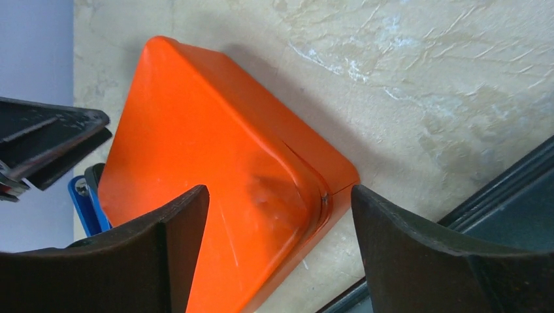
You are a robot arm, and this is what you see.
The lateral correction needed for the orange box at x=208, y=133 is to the left.
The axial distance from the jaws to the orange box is 43 mm.
